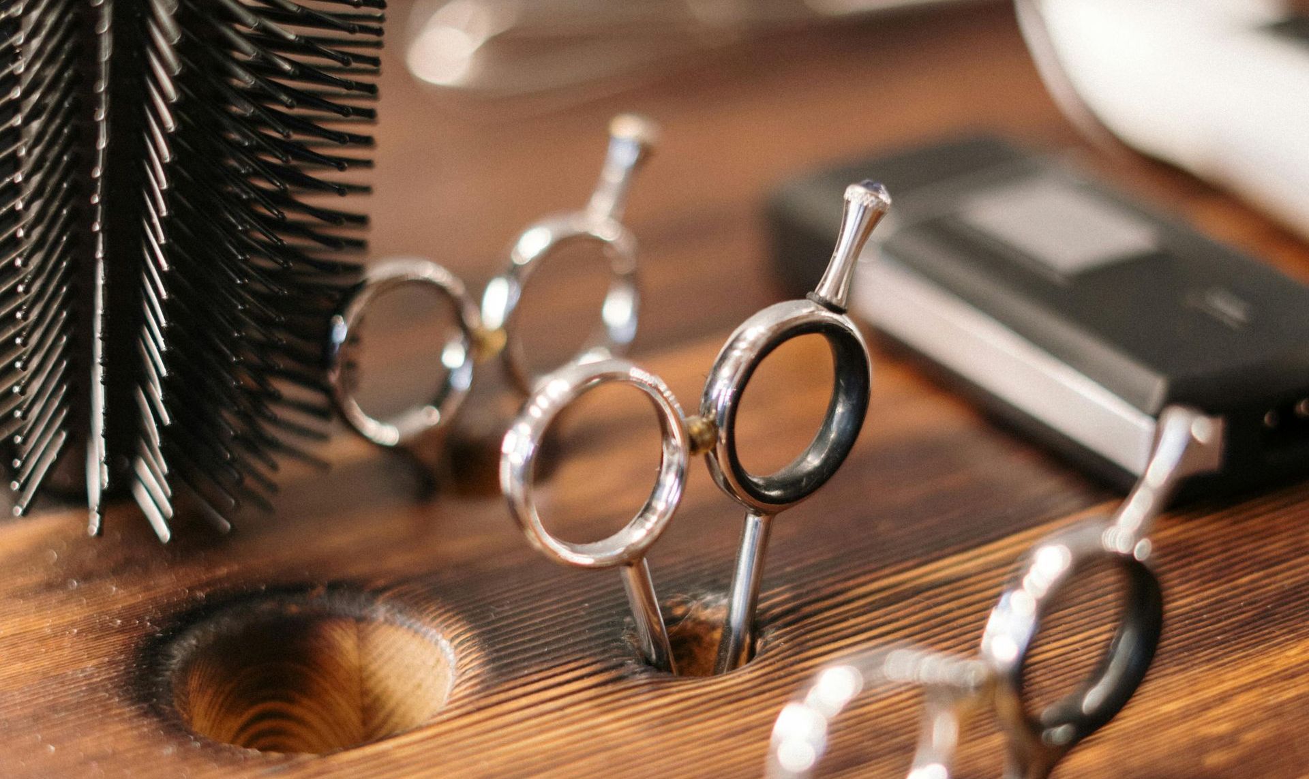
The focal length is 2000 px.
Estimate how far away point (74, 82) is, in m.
0.311
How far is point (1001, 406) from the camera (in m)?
0.366
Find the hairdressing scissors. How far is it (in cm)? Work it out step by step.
Position in the image: (712, 441)
Edges: (594, 567), (889, 198)
Size in the image = √((889 − 594)² + (567 − 198)²) = 472 px
Physical size ≈ 7.0 cm
Depth = focal length × physical size ÷ size in the image = 2000 × 7.0 ÷ 472 = 29.7 cm
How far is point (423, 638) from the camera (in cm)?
32.2
